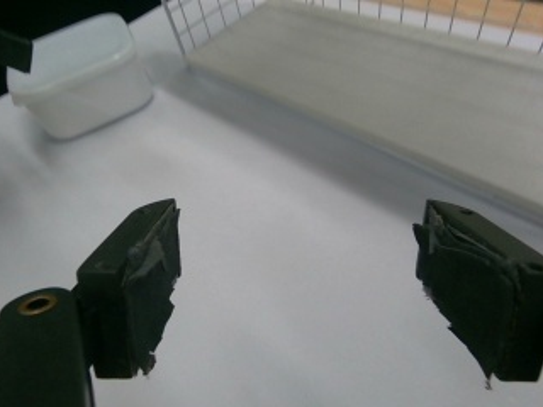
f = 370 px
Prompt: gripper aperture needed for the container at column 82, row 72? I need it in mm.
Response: Approx. 120 millimeters.

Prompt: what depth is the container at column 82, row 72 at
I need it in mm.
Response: Approx. 334 millimeters.

